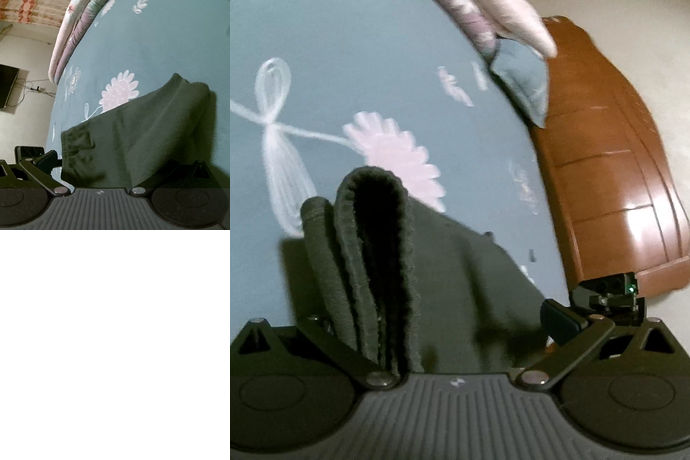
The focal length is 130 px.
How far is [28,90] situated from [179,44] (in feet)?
6.759

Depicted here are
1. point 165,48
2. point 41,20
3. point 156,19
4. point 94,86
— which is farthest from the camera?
point 41,20

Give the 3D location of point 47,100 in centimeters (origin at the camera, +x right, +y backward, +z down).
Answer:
(-100.2, -179.8, -22.6)

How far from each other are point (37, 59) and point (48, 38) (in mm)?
632

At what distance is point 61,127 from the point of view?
696 millimetres

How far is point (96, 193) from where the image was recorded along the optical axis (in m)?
0.054

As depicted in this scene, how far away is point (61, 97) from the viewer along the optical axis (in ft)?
2.957

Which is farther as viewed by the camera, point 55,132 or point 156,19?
point 55,132

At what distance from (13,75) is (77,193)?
2169mm

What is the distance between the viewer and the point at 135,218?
0.038 m

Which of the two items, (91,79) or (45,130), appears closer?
(91,79)

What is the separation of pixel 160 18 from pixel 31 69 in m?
2.228

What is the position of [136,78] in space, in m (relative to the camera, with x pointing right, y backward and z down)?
(0.044, -0.254, -0.073)

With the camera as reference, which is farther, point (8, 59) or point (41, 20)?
point (41, 20)

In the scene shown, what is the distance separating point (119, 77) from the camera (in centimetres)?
30.8

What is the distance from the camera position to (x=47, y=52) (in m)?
2.069

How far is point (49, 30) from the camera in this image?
6.739ft

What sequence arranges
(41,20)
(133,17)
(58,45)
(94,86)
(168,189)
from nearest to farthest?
(168,189) → (133,17) → (94,86) → (58,45) → (41,20)

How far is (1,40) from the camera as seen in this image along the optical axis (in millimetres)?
1525

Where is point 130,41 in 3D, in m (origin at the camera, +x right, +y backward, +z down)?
(0.044, -0.300, -0.188)

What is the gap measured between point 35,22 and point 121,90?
9.113 feet

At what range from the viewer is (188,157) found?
0.118m

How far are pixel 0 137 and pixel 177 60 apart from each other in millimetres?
1933
